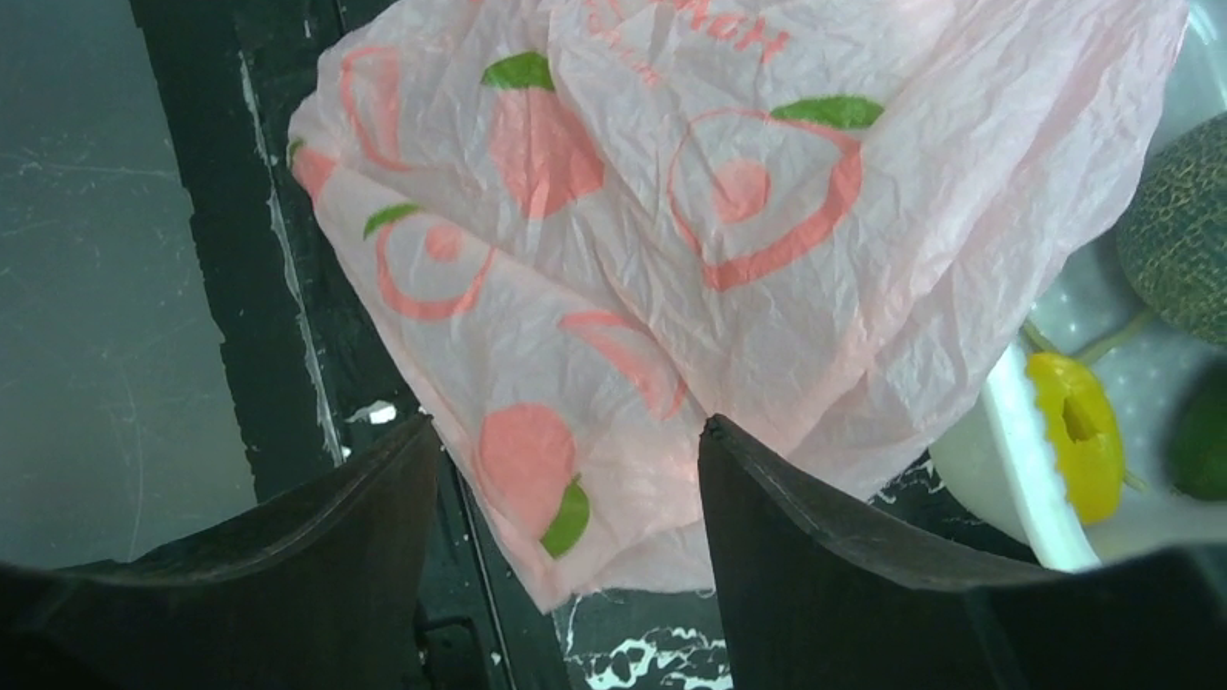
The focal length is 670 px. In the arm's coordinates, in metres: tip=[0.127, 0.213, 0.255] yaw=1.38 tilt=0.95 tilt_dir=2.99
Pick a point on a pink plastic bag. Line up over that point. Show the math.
Pink plastic bag: at (707, 188)
Going straight down, the gripper lands at: (581, 412)
Offset right in the picture ≈ 0.047 m
Offset up in the picture ≈ 0.081 m
Picture right, in the arm's axes = (cos(yaw), sin(yaw)) = (cos(1.38), sin(1.38)) = (0.190, 0.982)
Picture up, in the arm's axes = (-sin(yaw), cos(yaw)) = (-0.982, 0.190)
Move = offset right × picture right + offset up × picture up = 0.047 × (0.190, 0.982) + 0.081 × (-0.982, 0.190) = (-0.071, 0.062) m
Target = tip + move = (0.127, 0.213) + (-0.071, 0.062) = (0.056, 0.275) m
Length of the move = √((-0.071)² + 0.062²) = 0.094 m
Already lined up (within 0.02 m)? 0.094 ≥ 0.02, so no
